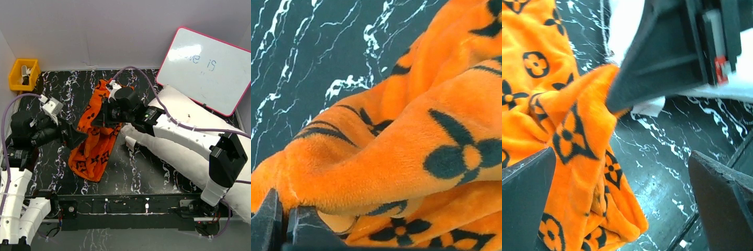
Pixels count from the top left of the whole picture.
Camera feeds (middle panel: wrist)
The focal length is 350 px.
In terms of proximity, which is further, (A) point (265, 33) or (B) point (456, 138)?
(A) point (265, 33)

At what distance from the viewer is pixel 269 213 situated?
103 millimetres

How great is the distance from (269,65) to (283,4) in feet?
0.277

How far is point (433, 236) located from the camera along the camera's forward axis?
0.316 metres

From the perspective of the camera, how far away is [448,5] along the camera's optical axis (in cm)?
30.2

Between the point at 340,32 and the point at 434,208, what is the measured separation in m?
0.227

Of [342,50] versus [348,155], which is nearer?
[348,155]

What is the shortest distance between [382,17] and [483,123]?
8.92 inches

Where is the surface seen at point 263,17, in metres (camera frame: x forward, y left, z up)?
(0.491, 0.163, 0.156)

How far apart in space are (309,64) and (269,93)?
0.253ft

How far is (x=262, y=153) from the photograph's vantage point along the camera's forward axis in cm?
46.2

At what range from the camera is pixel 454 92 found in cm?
20.6

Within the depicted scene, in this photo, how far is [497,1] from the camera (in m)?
0.265

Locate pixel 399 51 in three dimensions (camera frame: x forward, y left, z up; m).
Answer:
(0.371, -0.021, 0.075)

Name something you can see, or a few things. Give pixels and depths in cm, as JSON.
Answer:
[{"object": "pillowcase", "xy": [313, 191], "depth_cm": 12.1}]

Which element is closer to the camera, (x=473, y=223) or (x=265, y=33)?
(x=473, y=223)

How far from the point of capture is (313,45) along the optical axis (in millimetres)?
434

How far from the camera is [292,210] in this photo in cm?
11.1
